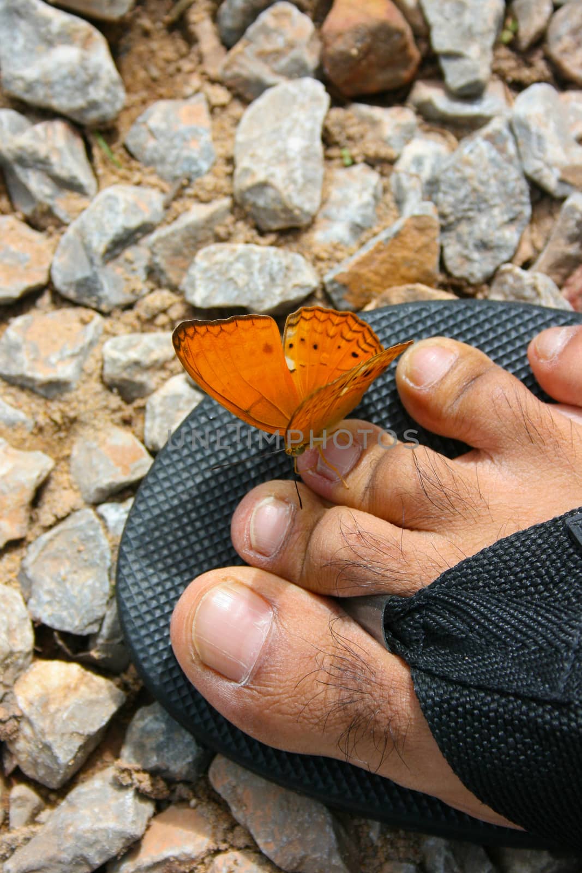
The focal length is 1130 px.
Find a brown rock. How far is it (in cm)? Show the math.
Position in the image: (388, 260)
Opposite edges: (333, 299), (438, 227)
Size in pixels = √((438 − 333)² + (299 − 227)²) = 127 px
Real size ≈ 3.4 cm
Distance from the camera = focal length × real size ÷ size in pixels = 1130 × 3.4 ÷ 127 = 30.3 cm
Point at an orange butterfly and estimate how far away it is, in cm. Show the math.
Position in the image: (285, 369)
Opposite edges: (180, 360), (379, 375)
Size in pixels = √((379 − 180)² + (375 − 360)²) = 200 px
Real size ≈ 4.2 cm
Distance from the camera = focal length × real size ÷ size in pixels = 1130 × 4.2 ÷ 200 = 23.7 cm
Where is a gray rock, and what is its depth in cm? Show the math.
Position in the image: (483, 203)
Opposite edges: (472, 282), (493, 121)
Size in pixels = √((493 − 472)² + (282 − 121)²) = 162 px
Real size ≈ 4.4 cm
Distance from the camera = focal length × real size ÷ size in pixels = 1130 × 4.4 ÷ 162 = 30.7 cm
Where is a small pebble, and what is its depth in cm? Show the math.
Position in the image: (68, 574)
Opposite edges: (61, 629), (78, 510)
Size in pixels = √((78 − 61)² + (629 − 510)²) = 120 px
Real size ≈ 3.0 cm
Distance from the camera = focal length × real size ÷ size in pixels = 1130 × 3.0 ÷ 120 = 28.2 cm
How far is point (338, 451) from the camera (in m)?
0.264
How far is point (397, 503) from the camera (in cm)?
26.2
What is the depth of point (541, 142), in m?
0.311
